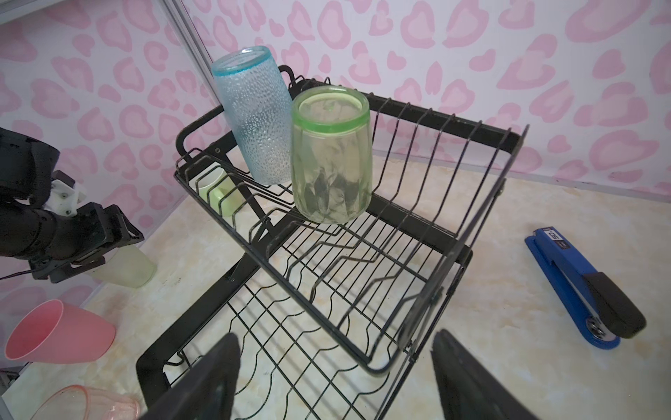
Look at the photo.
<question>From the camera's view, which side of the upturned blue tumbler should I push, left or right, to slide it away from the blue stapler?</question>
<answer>right</answer>
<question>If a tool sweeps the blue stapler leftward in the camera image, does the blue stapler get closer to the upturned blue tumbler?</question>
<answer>yes</answer>
